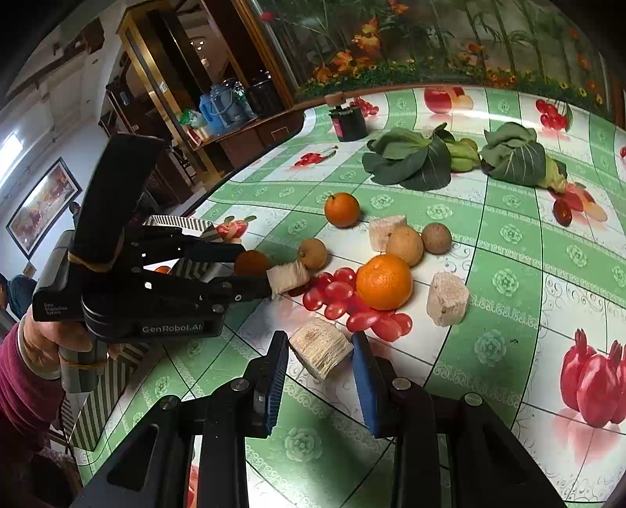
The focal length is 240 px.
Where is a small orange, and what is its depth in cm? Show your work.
Location: (342, 210)
Edges: (324, 210), (360, 210)
Size in pixels = 360 − 324 = 36 px
Actual size ≈ 3.1 cm
Depth = focal length × actual size ÷ size in pixels = 240 × 3.1 ÷ 36 = 20.7 cm
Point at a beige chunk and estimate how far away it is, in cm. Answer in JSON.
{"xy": [448, 295], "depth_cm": 11.8}
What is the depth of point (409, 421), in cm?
5.8
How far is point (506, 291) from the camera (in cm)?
12.2
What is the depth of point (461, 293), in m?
0.117
